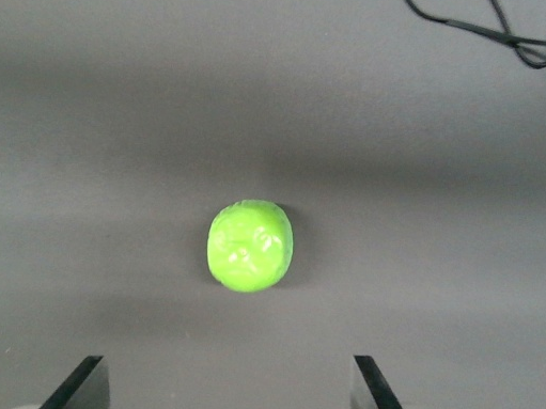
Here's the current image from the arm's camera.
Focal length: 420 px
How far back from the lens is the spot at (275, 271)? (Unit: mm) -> 308
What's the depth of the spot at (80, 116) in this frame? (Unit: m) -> 0.360
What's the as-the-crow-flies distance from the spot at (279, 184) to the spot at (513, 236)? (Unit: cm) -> 21.8
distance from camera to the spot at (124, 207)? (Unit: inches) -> 14.4
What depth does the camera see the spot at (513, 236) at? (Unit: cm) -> 38.6
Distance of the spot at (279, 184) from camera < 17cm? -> no
